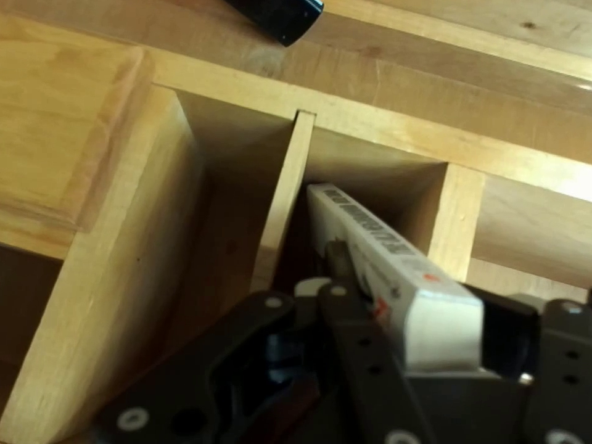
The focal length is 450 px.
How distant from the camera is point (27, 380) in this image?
0.172 metres

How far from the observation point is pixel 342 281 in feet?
0.437

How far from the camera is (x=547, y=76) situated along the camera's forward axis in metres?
0.349

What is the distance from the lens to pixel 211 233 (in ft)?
1.091

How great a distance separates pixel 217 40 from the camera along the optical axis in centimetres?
37.8

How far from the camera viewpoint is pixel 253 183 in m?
0.302

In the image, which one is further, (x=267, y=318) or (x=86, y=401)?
(x=86, y=401)

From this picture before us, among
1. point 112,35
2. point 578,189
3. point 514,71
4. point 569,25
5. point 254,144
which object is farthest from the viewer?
point 112,35

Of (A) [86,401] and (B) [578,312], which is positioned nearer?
(B) [578,312]

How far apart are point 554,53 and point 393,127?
0.216 m

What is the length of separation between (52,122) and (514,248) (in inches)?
10.65

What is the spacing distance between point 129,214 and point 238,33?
24.1 cm

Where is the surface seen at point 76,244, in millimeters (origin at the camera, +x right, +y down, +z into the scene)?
(-91, 9, 186)

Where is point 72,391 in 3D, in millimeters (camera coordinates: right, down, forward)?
(-92, 70, 184)

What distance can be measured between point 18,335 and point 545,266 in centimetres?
36.7

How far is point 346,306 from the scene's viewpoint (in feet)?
0.390

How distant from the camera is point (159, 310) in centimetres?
27.6

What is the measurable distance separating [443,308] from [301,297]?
4.0 cm

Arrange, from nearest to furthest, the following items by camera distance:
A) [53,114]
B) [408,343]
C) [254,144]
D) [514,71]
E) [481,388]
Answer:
1. [481,388]
2. [408,343]
3. [53,114]
4. [254,144]
5. [514,71]

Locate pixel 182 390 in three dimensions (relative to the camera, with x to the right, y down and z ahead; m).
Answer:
(-0.022, 0.033, 0.088)

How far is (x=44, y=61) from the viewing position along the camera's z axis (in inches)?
7.32

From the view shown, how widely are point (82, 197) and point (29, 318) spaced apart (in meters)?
0.189
